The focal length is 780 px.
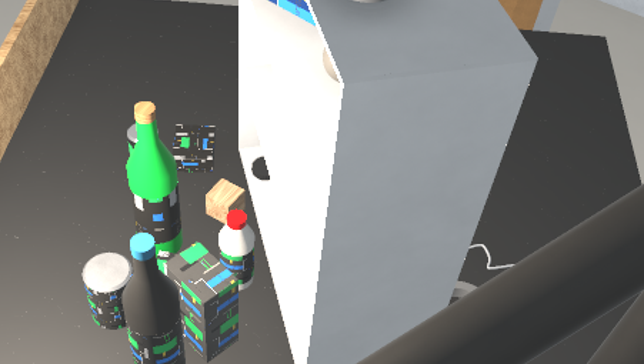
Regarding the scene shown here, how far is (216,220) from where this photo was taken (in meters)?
1.35

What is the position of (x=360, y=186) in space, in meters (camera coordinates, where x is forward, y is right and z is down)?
(0.821, 0.039, 0.005)

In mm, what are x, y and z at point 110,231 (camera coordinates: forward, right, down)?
(1308, -363, 86)

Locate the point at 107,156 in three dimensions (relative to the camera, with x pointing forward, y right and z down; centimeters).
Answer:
(143.1, -40.2, -4.9)

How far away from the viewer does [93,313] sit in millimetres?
1158

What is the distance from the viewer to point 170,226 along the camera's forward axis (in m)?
1.23

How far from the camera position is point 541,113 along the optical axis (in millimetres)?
1601

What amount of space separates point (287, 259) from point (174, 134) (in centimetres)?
33.8

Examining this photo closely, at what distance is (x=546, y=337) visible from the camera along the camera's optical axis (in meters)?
0.59

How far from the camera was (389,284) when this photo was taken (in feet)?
3.19

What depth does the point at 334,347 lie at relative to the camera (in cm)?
105.5

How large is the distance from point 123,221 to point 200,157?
0.18m

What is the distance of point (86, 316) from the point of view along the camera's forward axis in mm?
1188

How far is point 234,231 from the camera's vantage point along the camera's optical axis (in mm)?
1161
